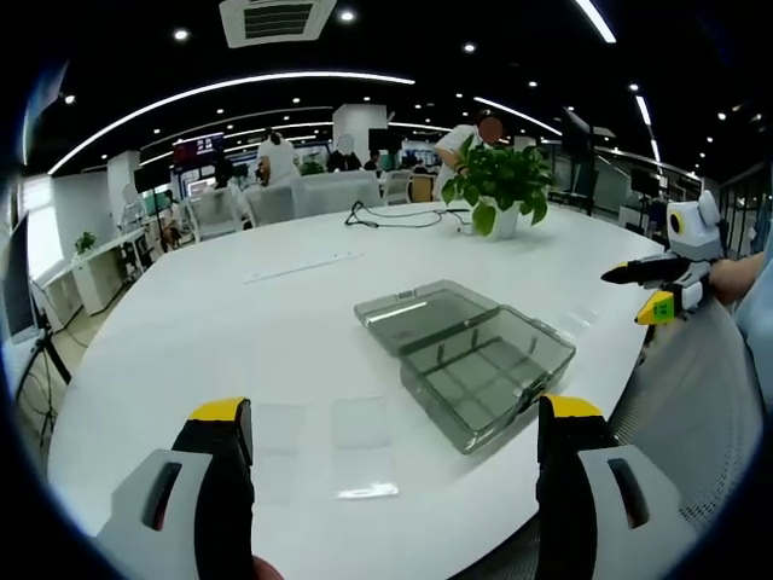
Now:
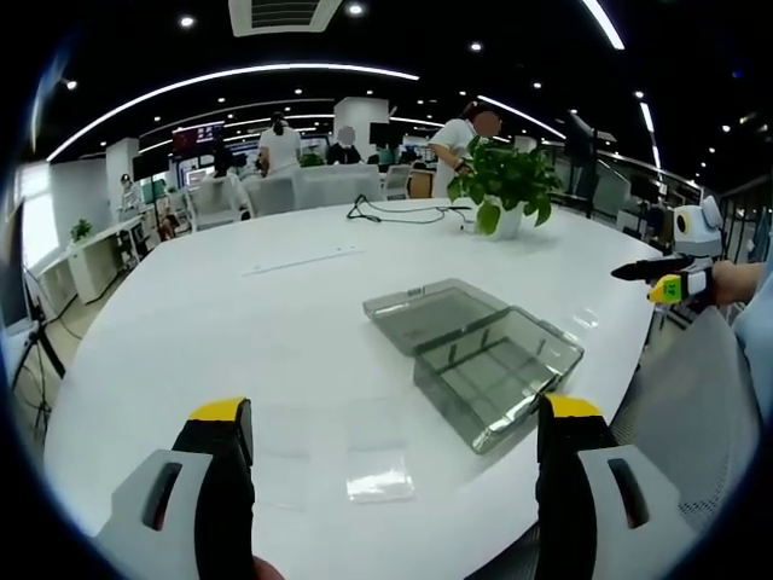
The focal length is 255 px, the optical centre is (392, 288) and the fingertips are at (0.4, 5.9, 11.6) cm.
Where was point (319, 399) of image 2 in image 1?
[311, 399]
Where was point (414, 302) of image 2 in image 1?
[405, 304]
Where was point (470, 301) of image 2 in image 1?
[461, 302]
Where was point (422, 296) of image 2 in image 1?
[413, 298]
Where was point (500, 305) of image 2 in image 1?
[491, 304]
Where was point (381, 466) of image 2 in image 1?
[369, 464]
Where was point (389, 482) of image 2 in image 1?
[377, 480]
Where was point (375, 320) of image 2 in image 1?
[365, 323]
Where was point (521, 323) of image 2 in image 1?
[512, 322]
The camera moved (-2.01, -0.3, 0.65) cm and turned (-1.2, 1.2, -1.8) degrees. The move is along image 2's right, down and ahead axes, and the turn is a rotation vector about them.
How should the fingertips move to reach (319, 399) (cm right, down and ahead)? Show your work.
Same point in image 1: (311, 399)
Lens distortion: too large to triangulate
Estimated depth ≈ 23.1 cm
Right of the camera ≈ -7.3 cm
Down from the camera ≈ 11.1 cm
Offset = (right, down, depth) − fingertips = (-7.3, 11.1, 23.1) − (0.4, 5.9, 11.6) = (-7.7, 5.2, 11.5) cm
Between the fingers? no
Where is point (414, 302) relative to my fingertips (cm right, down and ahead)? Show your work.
Same point in image 1: (405, 304)
Lens distortion: small
Corrected for the turn = (405, 304) rotated by (1.2, -1.2, 1.8) degrees = (399, 299)
Parallax in x = 399 − 414 = -15 px
Pixels from centre = 399 − 392 = 7 px
Depth = (focal length × move right − pixels from centre × move ahead) ÷ parallax = (255 × (-2.01) − 7 × 0.65) ÷ (-15) = (-512.55 − 4.55) ÷ (-15) = -517.1 ÷ (-15) = 34.5 cm
Right of the camera = (x − centre x) × depth ÷ focal length = (414 − 392) × 34.5 ÷ 255 = 3.0 cm
Down from the camera = (y − centre y) × depth ÷ focal length = (302 − 288) × 34.5 ÷ 255 = 1.9 cm
Offset = (right, down, depth) − fingertips = (3.0, 1.9, 34.5) − (0.4, 5.9, 11.6) = (2.6, -4.0, 22.9) cm
Between the fingers? no
